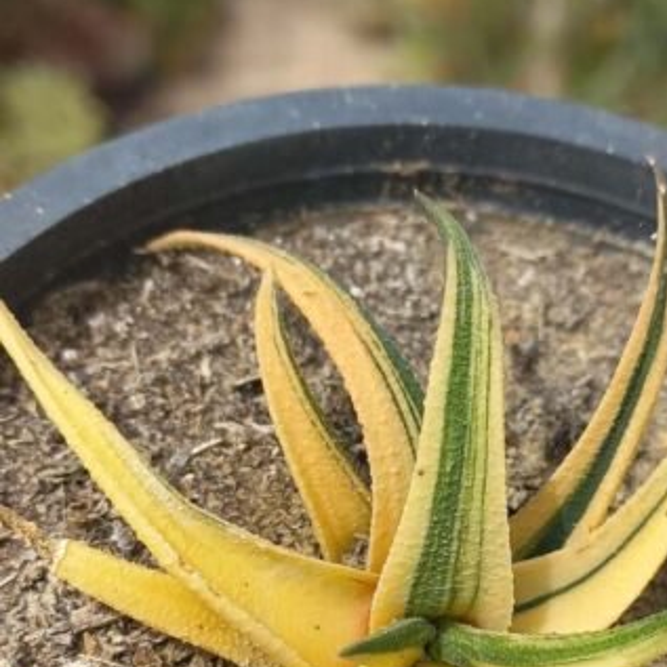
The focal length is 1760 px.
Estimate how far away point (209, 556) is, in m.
0.307
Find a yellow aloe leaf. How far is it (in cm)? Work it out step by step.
Position in the image: (455, 463)
Endpoints: (447, 615), (451, 215)
Size in pixels = sqrt((451 - 447)**2 + (615 - 215)**2) = 400 px
Actual size ~ 6.9 cm
Depth = focal length * actual size / size in pixels = 1760 * 6.9 / 400 = 30.4 cm
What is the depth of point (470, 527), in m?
0.304
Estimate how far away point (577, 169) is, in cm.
42.0
